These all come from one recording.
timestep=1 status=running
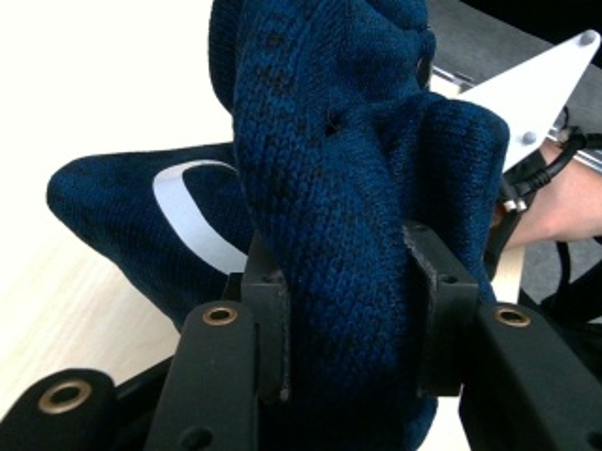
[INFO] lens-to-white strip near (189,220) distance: 10.7cm.
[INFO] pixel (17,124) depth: 30.1cm.
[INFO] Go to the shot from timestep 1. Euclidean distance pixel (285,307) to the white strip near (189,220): 4.3cm.
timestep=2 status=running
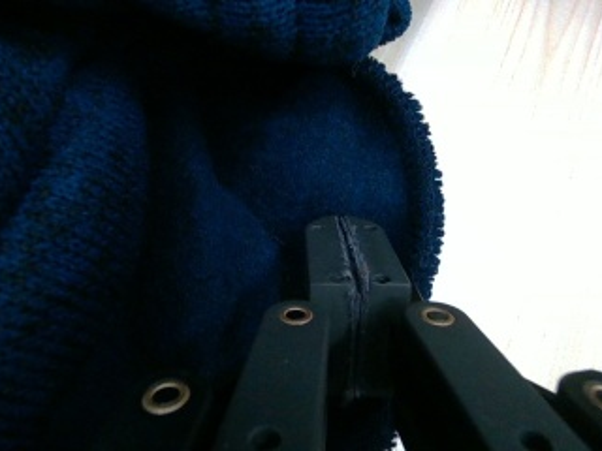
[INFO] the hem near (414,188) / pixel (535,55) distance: 9.4cm.
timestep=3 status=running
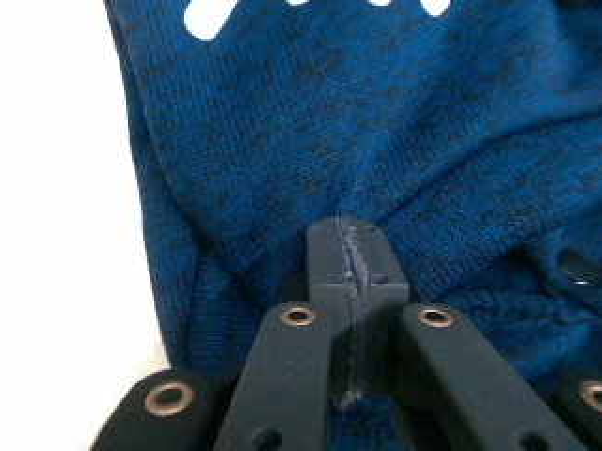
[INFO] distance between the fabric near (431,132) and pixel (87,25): 13.1cm.
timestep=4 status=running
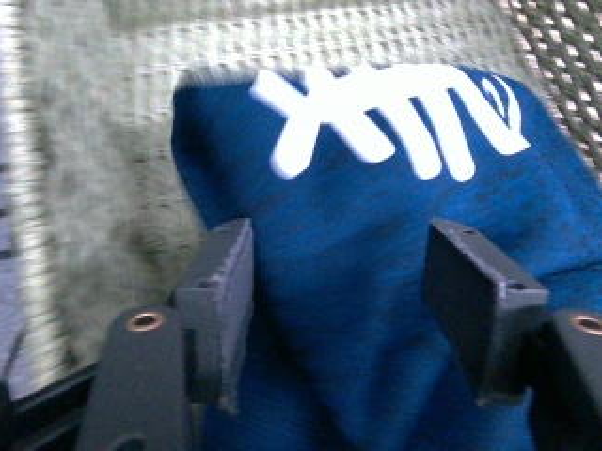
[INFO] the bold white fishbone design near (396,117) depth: 16.7cm.
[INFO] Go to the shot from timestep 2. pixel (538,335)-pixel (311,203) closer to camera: Pixel (311,203).
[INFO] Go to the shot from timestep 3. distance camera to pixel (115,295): 12.4cm.
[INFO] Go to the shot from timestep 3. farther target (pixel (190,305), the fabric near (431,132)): The fabric near (431,132).
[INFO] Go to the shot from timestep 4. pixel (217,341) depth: 7.4cm.
